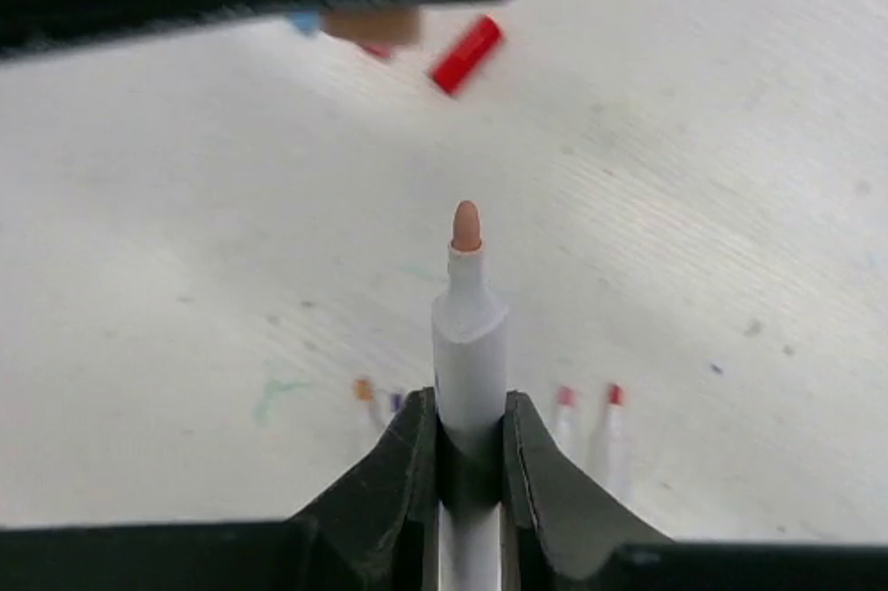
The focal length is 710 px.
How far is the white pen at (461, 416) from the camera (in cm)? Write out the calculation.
Real size ≈ 1.1 cm
Endpoints: (439, 416), (502, 416)
Apparent size = 502 - 439 = 63 px
Depth = focal length * real size / apparent size = 710 * 1.1 / 63 = 12.4 cm
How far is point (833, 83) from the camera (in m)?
0.258
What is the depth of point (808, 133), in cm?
25.9
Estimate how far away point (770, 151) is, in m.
0.261
